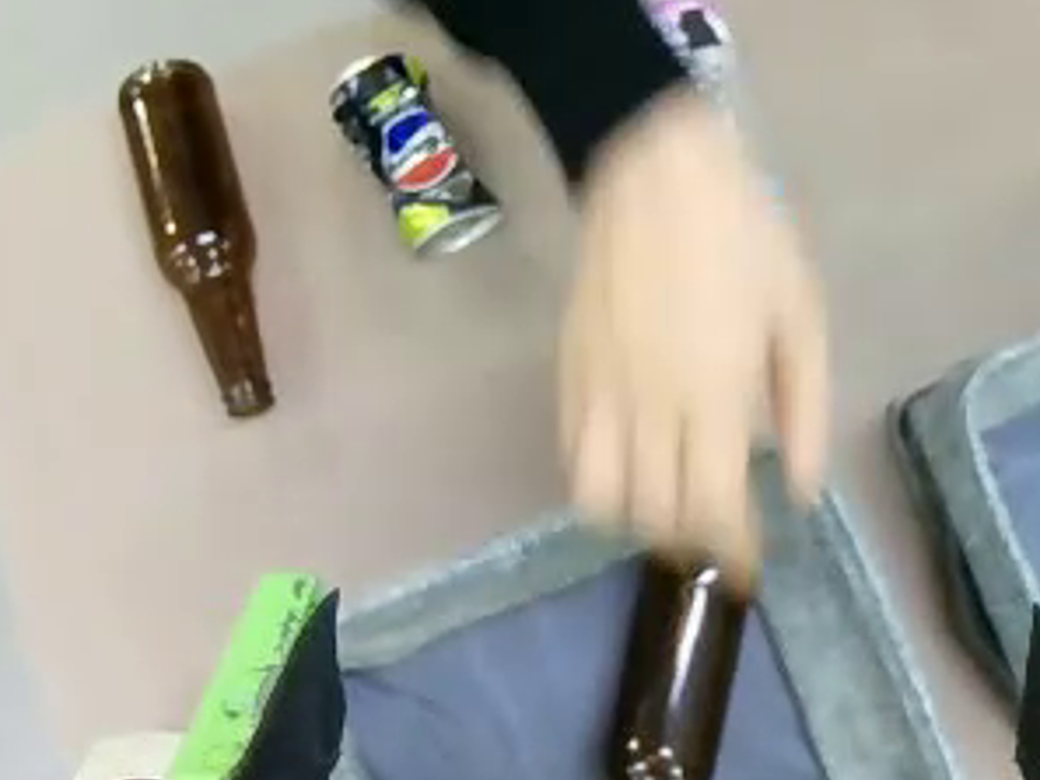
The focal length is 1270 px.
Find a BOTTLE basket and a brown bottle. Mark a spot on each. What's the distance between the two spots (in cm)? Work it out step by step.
BOTTLE basket: pixel (894, 771), depth: about 57.5 cm
Brown bottle: pixel (194, 229), depth: about 62.5 cm
Gap across the image: about 43.8 cm
Depth gap = 62.5 - 57.5 = 5.0 cm
Total distance = sqrt(gap across the image^2 + depth gap^2) = sqrt(43.8^2 + 5.0^2) = 44.1 cm
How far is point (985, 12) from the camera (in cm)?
72.1
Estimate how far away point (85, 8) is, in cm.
171.2
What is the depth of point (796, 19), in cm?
71.5
